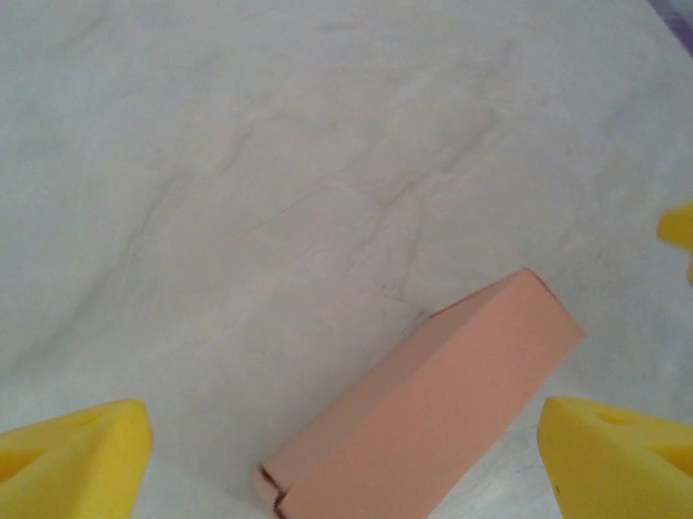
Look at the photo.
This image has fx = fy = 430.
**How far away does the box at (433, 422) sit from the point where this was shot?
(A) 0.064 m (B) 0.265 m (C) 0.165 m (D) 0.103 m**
C

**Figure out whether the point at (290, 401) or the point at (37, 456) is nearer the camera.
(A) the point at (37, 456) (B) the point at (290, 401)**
A

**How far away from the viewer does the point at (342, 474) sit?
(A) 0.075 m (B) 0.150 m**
B

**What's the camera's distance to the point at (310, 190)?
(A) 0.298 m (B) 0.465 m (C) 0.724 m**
A

